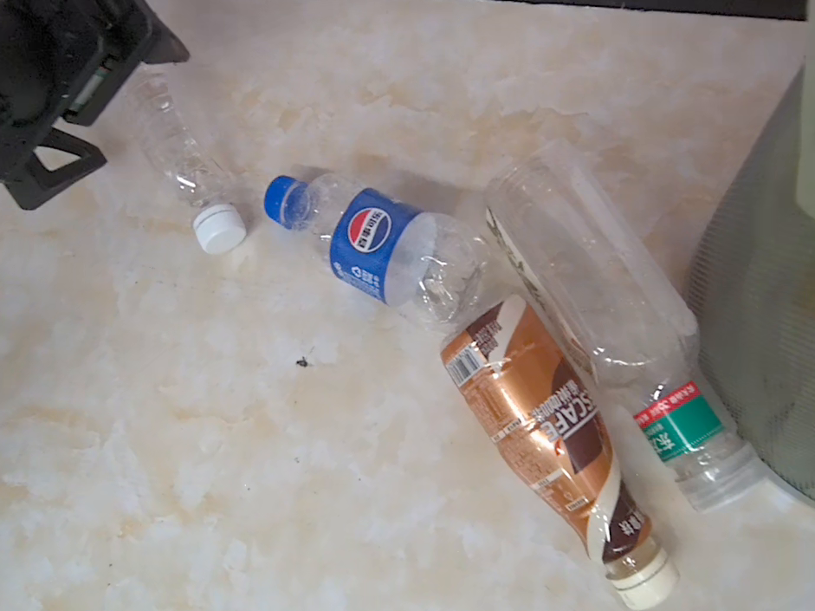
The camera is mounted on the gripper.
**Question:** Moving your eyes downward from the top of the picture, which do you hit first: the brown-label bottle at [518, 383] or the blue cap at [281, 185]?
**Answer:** the blue cap

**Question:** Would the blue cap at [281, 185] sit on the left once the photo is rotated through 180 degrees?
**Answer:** no

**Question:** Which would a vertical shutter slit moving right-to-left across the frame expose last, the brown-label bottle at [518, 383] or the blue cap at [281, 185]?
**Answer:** the blue cap

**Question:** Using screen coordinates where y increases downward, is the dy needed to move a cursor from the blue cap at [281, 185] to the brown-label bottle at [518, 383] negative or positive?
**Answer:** positive

